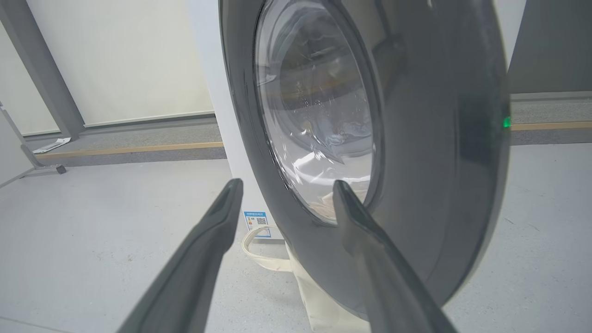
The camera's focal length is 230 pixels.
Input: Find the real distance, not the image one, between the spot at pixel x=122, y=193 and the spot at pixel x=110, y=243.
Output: Roughly 405 mm in a straight line.
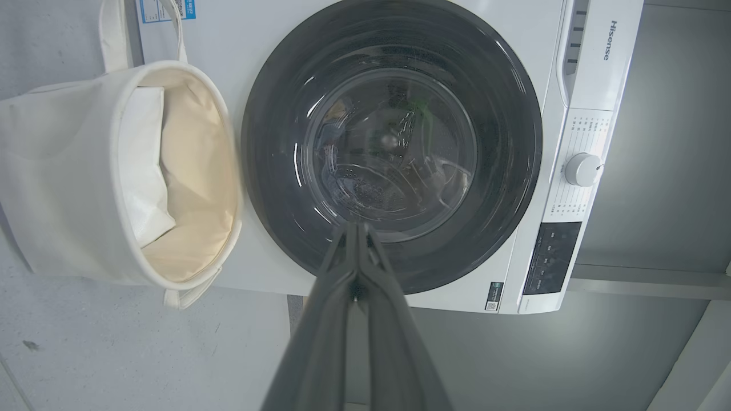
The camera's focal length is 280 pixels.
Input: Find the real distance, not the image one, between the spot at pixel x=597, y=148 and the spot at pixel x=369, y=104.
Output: Roughly 369 mm in a straight line.
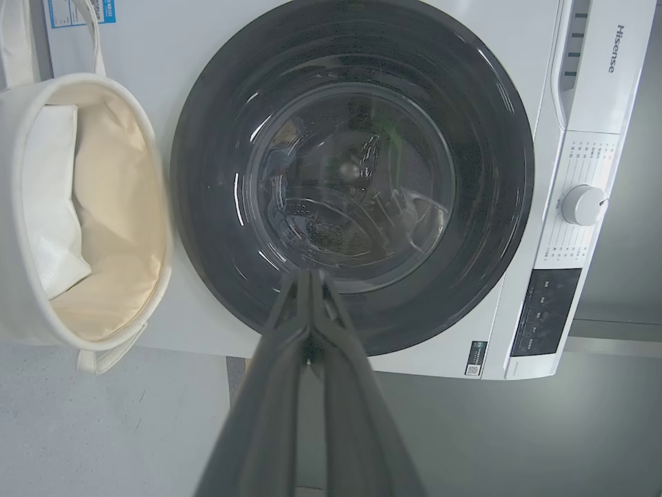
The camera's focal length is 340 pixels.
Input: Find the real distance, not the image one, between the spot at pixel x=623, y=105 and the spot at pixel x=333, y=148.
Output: Roughly 367 mm in a straight line.
